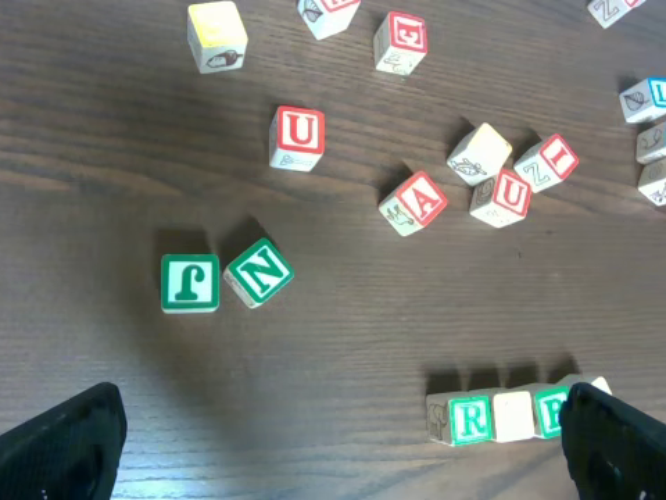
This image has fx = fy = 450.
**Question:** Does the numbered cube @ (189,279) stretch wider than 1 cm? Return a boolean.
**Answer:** true

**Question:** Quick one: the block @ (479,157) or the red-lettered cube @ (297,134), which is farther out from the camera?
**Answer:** The block, I'd say.

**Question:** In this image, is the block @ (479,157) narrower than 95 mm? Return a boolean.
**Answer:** true

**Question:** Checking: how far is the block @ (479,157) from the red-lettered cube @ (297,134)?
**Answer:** Best guess: 13.7 cm.

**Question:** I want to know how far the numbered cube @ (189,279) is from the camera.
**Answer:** It's about 24.8 cm away.

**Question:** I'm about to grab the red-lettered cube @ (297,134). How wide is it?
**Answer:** I'd put it at 3.4 cm.

